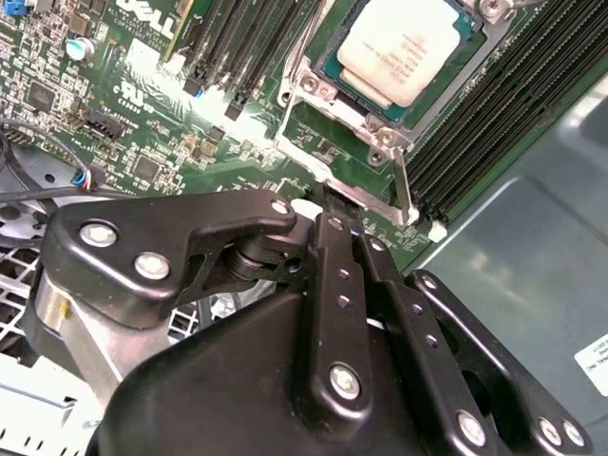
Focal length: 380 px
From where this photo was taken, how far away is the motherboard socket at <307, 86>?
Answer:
Approximately 17.5 cm.
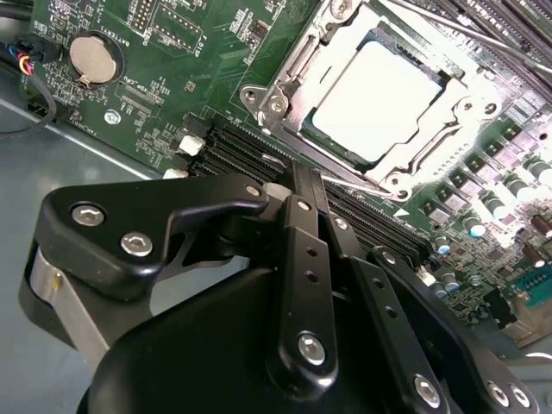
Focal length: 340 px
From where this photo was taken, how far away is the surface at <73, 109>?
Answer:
Approximately 16.8 cm.
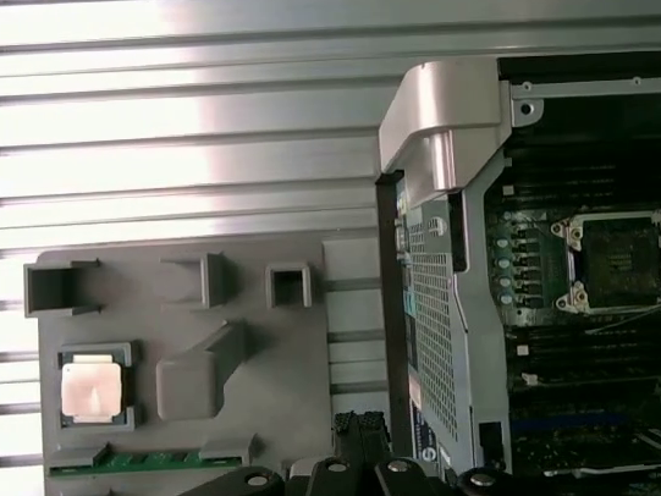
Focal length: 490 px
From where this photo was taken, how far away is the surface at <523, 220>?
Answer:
Approximately 36.0 cm.
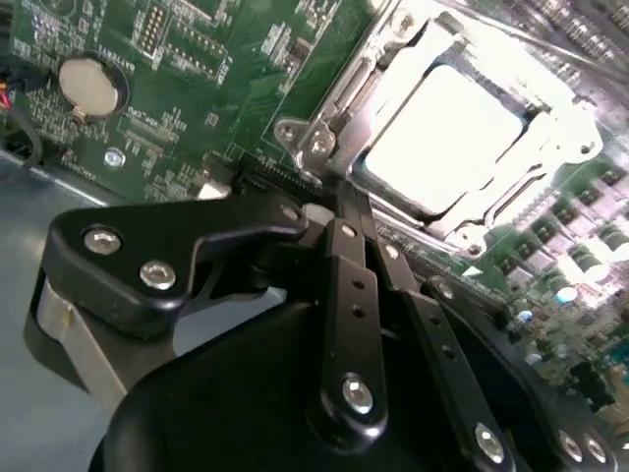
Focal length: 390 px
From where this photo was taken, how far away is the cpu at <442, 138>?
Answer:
Approximately 13.3 cm.
